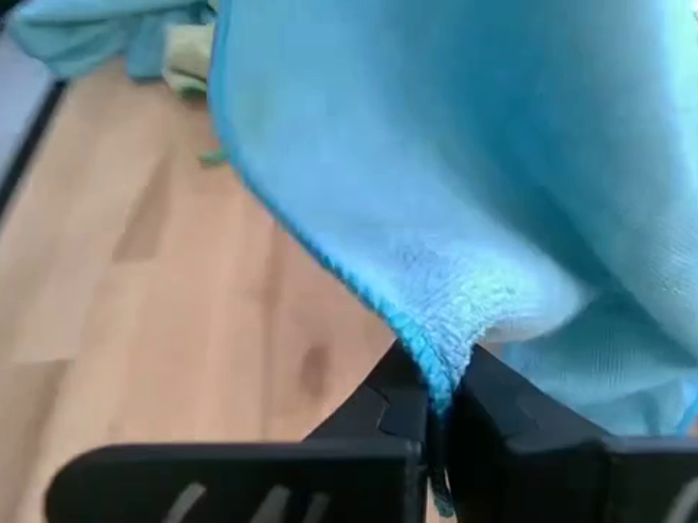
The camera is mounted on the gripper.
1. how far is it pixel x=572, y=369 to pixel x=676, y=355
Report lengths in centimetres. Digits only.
4.1
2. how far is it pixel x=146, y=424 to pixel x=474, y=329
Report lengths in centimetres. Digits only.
24.2
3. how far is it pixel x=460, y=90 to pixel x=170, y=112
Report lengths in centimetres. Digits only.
35.0
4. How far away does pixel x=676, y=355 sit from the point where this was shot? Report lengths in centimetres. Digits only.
16.3
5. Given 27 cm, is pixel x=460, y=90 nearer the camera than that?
Yes
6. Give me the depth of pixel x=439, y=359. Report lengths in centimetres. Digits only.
8.2
